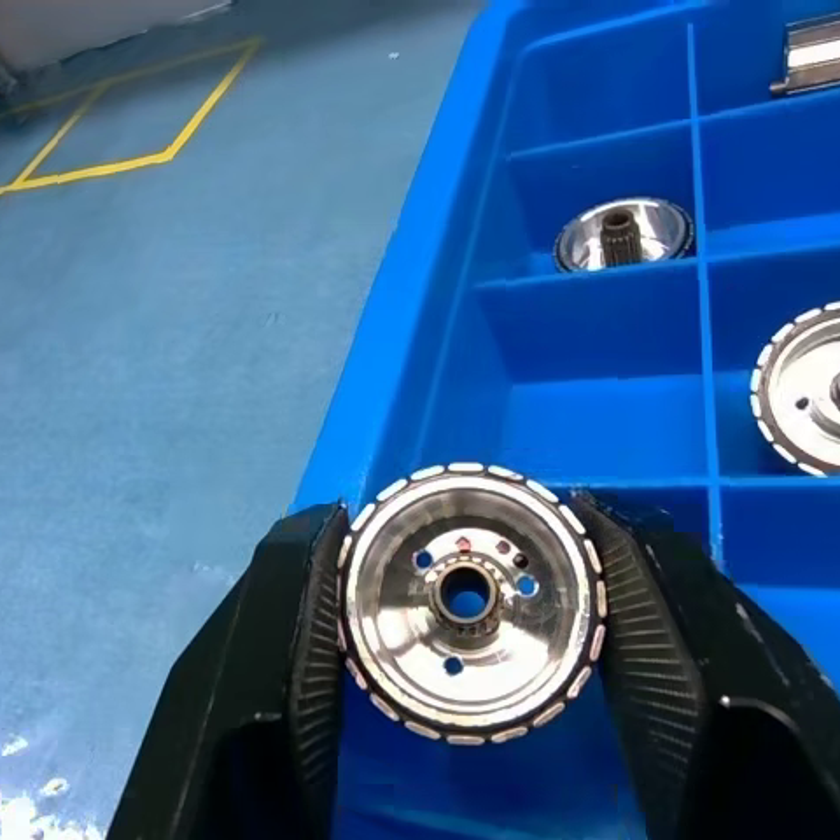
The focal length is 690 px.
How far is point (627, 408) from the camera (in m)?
0.17
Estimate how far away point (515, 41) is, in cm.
20.6
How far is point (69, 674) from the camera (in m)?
0.18
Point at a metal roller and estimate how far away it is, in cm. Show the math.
Pixel: (473, 602)
Endpoints: (473, 464), (473, 744)
Size in the image = 744 - 464 = 280 px
Real size ≈ 3.7 cm
Depth = focal length × real size / size in the image = 690 × 3.7 / 280 = 9.1 cm
